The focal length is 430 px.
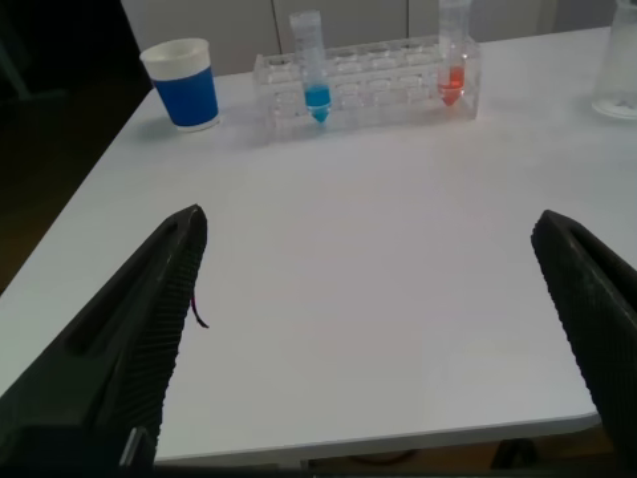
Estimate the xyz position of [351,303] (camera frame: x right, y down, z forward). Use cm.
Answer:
(2.3, 4.4, 29.4)

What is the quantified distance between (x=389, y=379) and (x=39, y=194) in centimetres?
220.2

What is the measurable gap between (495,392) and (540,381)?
26 millimetres

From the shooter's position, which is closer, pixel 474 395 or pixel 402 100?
pixel 474 395

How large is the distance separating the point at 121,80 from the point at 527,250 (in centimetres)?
326.9

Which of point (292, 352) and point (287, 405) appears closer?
point (287, 405)

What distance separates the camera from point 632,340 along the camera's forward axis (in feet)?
0.251

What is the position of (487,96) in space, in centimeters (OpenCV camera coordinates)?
(20.2, -17.0, 50.3)

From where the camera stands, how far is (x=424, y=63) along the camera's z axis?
44.3 centimetres

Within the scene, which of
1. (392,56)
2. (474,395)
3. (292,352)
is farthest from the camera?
(392,56)

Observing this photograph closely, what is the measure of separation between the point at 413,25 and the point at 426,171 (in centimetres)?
108.2

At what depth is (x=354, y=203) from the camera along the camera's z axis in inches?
14.90

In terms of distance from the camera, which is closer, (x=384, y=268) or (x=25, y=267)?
(x=384, y=268)

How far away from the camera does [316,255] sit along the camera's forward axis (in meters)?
0.335

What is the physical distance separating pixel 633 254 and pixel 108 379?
1.117ft

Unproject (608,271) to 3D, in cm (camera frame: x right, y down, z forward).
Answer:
(6.3, 0.7, 9.1)

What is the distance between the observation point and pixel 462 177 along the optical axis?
1.275 ft

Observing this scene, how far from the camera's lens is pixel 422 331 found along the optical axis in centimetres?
26.9

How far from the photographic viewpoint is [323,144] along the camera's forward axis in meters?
0.465

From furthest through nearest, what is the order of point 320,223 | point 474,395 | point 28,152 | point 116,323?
1. point 28,152
2. point 320,223
3. point 474,395
4. point 116,323

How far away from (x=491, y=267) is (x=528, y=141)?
18.8 cm

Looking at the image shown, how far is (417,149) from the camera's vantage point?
1.425ft

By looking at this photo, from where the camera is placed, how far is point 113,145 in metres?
0.526
